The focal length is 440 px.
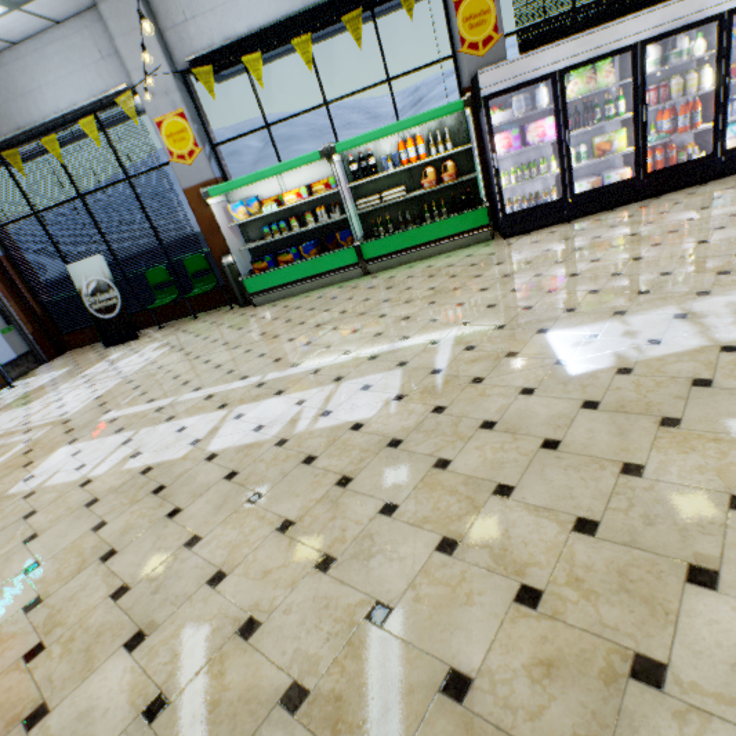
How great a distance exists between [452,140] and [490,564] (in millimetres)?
7286

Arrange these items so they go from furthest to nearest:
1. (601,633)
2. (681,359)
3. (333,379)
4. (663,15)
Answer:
(663,15)
(333,379)
(681,359)
(601,633)

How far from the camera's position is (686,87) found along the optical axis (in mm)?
6154

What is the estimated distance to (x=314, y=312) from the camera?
22.0ft

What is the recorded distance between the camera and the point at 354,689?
158 cm

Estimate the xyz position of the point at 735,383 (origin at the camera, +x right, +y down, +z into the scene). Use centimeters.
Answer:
(209, 9, 245)

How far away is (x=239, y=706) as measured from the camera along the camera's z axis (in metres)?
1.66

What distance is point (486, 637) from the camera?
1.60m

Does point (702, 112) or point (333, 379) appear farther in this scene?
point (702, 112)

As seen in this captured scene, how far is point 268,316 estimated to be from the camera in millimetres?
7365

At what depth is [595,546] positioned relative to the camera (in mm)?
1805

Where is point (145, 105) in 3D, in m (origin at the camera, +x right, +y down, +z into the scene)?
(-3.69, -4.34, 7.76)

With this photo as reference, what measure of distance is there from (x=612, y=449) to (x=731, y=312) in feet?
5.81

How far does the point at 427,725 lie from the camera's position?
1404mm

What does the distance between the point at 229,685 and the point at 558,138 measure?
737cm

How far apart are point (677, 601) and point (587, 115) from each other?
23.0 ft

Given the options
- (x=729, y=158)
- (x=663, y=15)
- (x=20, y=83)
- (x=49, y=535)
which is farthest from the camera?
(x=20, y=83)

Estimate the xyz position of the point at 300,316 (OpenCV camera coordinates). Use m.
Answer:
(-1.01, -0.75, 6.74)

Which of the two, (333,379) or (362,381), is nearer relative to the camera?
(362,381)

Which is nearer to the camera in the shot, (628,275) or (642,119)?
(628,275)

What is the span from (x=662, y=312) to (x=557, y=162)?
4.53m

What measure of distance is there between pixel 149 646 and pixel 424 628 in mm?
1341

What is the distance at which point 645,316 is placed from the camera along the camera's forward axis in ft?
11.4
